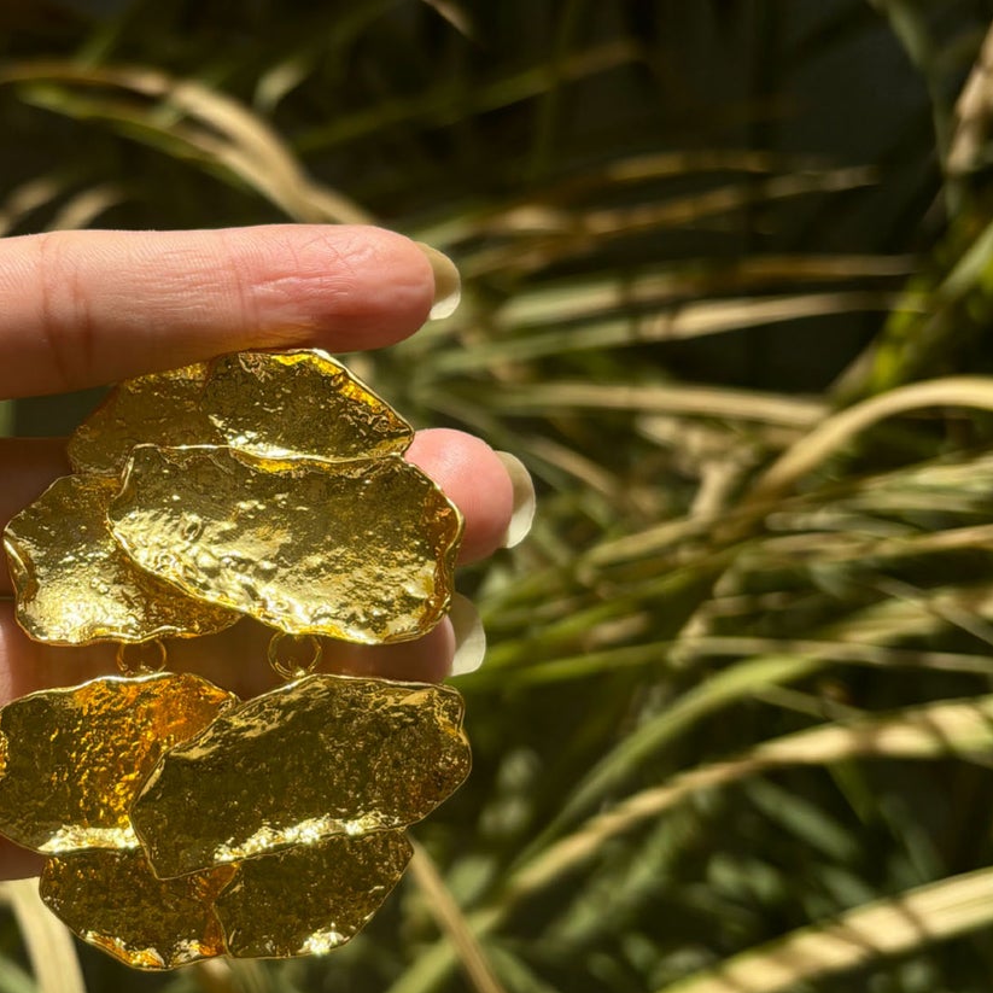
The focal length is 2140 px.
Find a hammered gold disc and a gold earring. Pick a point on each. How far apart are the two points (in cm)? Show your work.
Hammered gold disc: at (293, 537), depth: about 25.4 cm
Gold earring: at (185, 748), depth: about 24.7 cm
Gap in the image plane: about 2.7 cm
Depth gap = 25.4 - 24.7 = 0.7 cm
Total distance = sqrt(gap in the image plane^2 + depth gap^2) = sqrt(2.7^2 + 0.7^2) = 2.8 cm
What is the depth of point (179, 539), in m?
0.251
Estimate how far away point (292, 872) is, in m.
0.259
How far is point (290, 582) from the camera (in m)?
0.252
